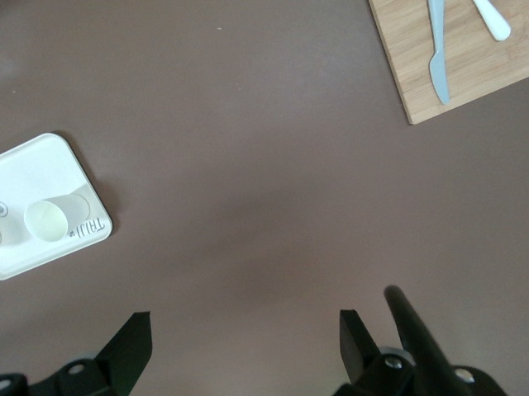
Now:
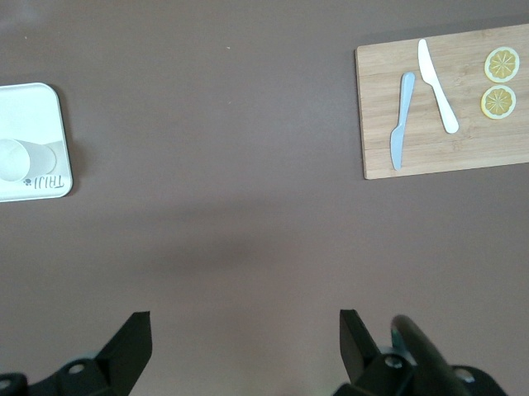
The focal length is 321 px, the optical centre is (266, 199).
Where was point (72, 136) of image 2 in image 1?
[94, 176]
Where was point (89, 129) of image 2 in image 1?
[108, 163]
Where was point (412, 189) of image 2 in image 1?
[468, 119]
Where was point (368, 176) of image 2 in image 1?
[413, 121]
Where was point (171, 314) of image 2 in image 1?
[248, 317]
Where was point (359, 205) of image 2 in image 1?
[412, 155]
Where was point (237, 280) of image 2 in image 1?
[303, 267]
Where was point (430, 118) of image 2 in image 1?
[472, 30]
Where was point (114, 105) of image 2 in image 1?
[123, 131]
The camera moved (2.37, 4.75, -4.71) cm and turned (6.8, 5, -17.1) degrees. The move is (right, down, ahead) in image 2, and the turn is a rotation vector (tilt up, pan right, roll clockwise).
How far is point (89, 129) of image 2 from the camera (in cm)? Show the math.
In image 1: (108, 163)
Lens distortion: small
With the camera's turn undone = (108, 163) rotated by (-6.8, -5, 17.1) degrees = (87, 150)
Disparity in y = 150 - 129 = 21 px
Pixels from centre = 150 - 199 = -49 px
Depth = (focal length × move down - pixels from centre × move ahead) / disparity = (321 × 4.75 - (-49) × (-4.71)) / 21 = (1524.75 - 230.79) / 21 = 1293.96 / 21 = 61.6 cm
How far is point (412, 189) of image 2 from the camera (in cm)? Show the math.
In image 1: (468, 119)
Lens distortion: small
With the camera's turn undone = (468, 119) rotated by (-6.8, -5, 17.1) degrees = (437, 215)
Disparity in y = 215 - 189 = 26 px
Pixels from centre = 215 - 199 = 16 px
Depth = (focal length × move down - pixels from centre × move ahead) / disparity = (321 × 4.75 - 16 × (-4.71)) / 26 = (1524.75 - (-75.36)) / 26 = 1600.11 / 26 = 61.5 cm
